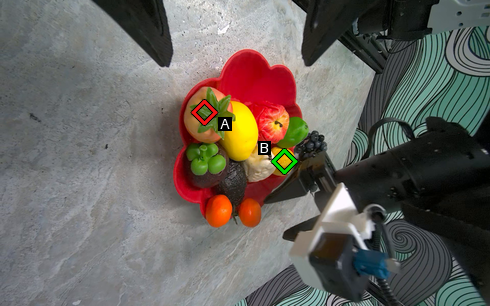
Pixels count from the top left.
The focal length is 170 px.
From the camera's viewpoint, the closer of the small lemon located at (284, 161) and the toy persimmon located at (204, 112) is the toy persimmon.
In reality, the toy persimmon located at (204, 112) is 0.046 m wide.
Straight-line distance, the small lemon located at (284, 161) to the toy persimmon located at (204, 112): 0.197 m.
